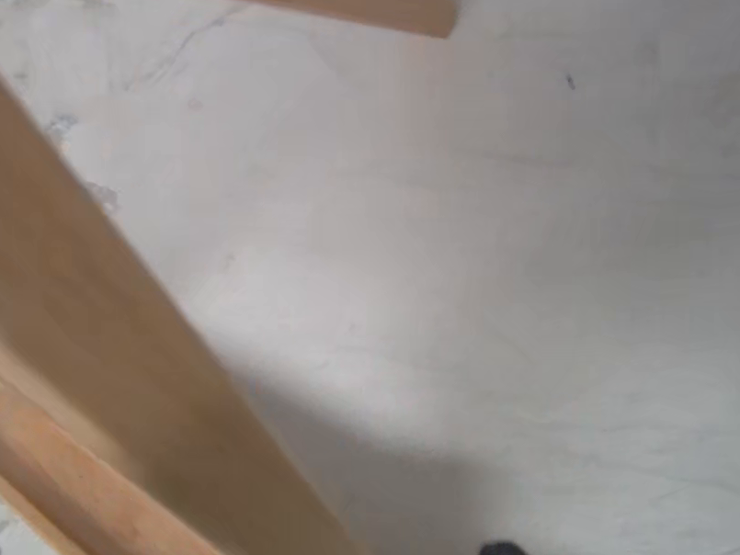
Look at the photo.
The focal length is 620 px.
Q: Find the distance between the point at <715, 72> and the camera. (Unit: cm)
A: Roughly 22.0 centimeters.
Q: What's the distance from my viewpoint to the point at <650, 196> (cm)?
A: Roughly 21.8 centimeters.
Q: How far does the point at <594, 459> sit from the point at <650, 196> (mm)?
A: Roughly 78 millimeters.
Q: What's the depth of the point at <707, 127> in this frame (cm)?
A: Roughly 21.7 centimeters.
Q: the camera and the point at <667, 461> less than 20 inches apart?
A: Yep.
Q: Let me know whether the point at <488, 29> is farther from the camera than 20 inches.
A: Nope.
